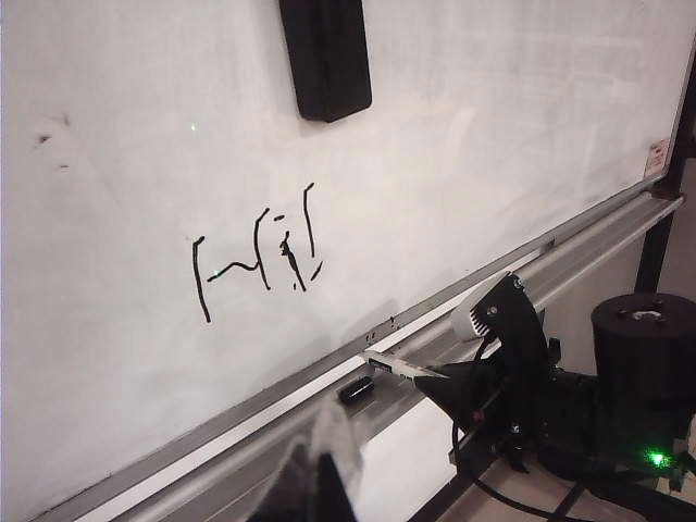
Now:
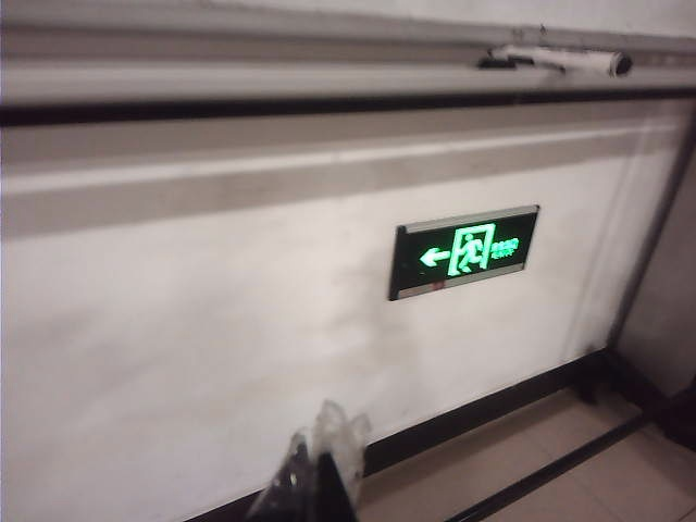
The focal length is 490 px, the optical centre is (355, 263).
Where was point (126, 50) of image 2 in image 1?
out of view
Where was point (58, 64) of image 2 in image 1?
out of view
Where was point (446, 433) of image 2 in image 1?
out of view
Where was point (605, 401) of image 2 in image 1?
[534, 468]
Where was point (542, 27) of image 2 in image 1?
[390, 318]
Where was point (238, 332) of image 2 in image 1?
out of view
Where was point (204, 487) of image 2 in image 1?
out of view
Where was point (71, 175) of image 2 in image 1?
out of view
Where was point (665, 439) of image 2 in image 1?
[591, 499]
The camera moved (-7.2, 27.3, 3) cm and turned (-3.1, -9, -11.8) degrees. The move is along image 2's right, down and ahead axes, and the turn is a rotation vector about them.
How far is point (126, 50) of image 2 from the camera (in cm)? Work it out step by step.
Match in image 1: out of view, so can't triangulate
Depth ~ 30.6 cm
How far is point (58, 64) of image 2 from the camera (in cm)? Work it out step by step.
Match in image 1: out of view, so can't triangulate
Depth ~ 28.6 cm
